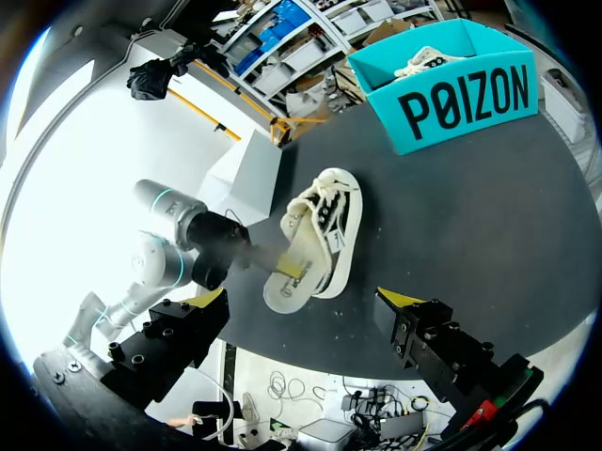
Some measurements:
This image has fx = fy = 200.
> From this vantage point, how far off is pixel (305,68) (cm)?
Approximately 164.7 centimetres.
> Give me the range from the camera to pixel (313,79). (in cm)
Its depth is about 193.1 centimetres.
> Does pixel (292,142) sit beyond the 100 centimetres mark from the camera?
nope
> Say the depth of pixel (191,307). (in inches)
It's roughly 2.9 inches from the lens.
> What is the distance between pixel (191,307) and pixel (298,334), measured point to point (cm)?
It's about 32.3 centimetres.
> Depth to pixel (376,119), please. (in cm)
44.5 centimetres.
